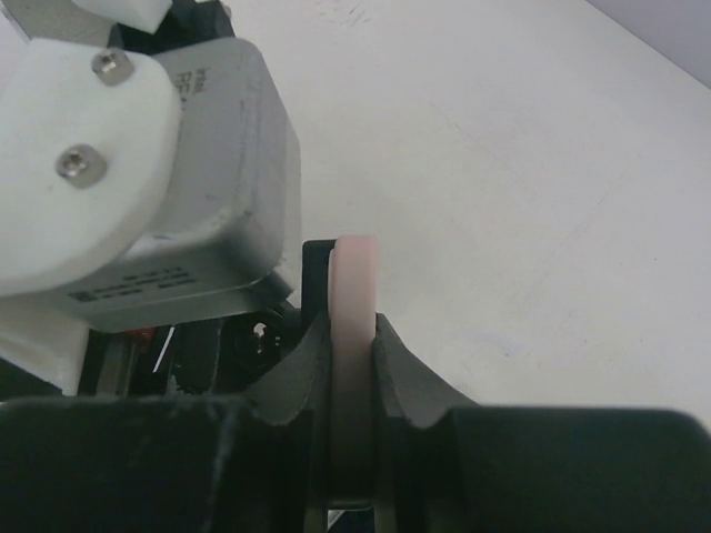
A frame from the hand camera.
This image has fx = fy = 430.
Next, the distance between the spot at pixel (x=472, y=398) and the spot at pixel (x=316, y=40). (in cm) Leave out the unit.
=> 38.0
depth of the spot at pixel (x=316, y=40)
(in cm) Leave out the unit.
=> 44.7
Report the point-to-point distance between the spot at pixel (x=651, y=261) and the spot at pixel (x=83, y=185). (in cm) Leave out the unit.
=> 45.8
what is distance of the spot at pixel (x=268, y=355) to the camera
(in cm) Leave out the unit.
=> 16.8
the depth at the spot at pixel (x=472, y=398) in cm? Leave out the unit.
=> 34.2
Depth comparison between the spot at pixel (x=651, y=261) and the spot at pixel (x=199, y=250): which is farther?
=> spot at pixel (x=651, y=261)
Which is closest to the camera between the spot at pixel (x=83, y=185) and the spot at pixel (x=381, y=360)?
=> spot at pixel (x=83, y=185)
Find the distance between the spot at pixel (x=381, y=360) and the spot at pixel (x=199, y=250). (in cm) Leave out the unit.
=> 4.8
